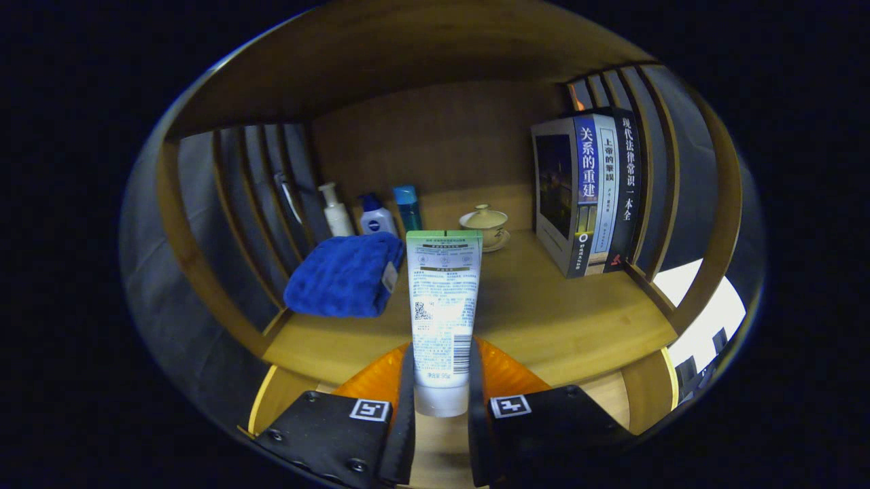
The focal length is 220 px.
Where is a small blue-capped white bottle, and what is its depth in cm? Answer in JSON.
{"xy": [376, 216], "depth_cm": 39.6}
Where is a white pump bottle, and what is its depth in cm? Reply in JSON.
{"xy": [334, 210], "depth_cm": 40.1}
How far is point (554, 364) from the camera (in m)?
0.172
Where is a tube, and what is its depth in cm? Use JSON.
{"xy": [443, 309], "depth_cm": 11.5}
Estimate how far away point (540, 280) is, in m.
0.295
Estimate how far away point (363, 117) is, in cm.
33.7
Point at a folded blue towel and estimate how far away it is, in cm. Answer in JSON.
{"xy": [345, 275], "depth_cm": 28.7}
